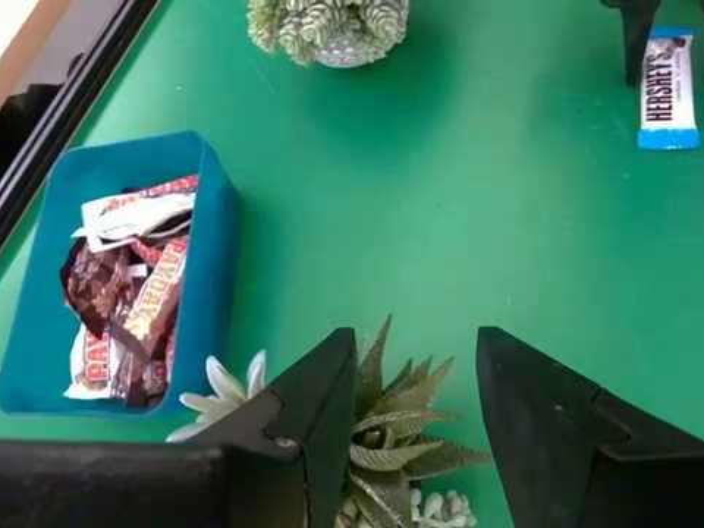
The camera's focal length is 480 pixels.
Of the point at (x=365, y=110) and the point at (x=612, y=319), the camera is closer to the point at (x=612, y=319).
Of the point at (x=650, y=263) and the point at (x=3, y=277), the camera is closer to the point at (x=650, y=263).
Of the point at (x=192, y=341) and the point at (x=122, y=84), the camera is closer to the point at (x=192, y=341).
